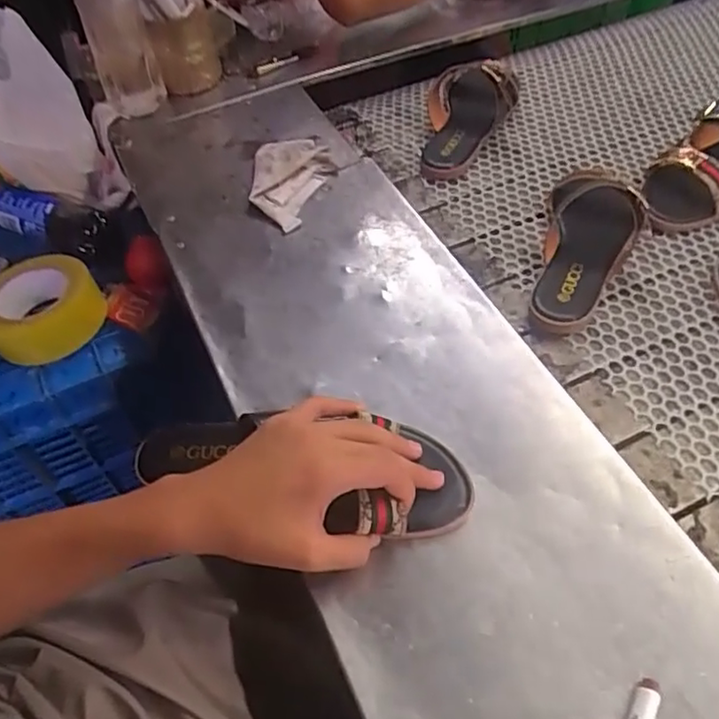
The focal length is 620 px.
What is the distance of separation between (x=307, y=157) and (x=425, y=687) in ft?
1.708

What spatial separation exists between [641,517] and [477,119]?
571mm

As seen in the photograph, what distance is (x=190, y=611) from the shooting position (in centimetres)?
47.2

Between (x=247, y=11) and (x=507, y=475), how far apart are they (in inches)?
29.74

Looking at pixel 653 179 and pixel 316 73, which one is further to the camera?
pixel 316 73

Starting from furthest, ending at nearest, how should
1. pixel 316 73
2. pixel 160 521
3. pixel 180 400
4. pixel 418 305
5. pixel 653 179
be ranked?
1. pixel 316 73
2. pixel 653 179
3. pixel 180 400
4. pixel 418 305
5. pixel 160 521

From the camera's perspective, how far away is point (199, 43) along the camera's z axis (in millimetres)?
743

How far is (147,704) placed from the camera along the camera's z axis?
41.8 cm

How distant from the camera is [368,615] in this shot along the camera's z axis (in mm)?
402

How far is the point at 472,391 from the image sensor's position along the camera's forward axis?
50.2 cm

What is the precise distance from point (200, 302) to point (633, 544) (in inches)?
16.00

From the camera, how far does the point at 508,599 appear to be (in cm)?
40.4

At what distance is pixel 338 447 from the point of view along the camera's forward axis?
397mm

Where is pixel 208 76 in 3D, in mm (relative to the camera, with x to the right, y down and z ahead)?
(-191, -358, 784)

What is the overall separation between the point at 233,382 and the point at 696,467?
0.377 metres

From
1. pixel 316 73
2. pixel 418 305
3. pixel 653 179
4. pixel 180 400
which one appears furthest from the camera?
pixel 316 73

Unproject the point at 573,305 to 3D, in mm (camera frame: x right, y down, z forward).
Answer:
(195, -49, 566)

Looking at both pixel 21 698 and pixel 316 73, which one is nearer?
pixel 21 698

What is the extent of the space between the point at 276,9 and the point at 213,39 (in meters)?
0.146

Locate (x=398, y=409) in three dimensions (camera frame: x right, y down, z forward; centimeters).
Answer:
(3.1, 4.0, 49.7)

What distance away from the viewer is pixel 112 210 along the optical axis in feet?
2.631

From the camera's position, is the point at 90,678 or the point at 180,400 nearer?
the point at 90,678

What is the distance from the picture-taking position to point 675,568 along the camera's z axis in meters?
0.405
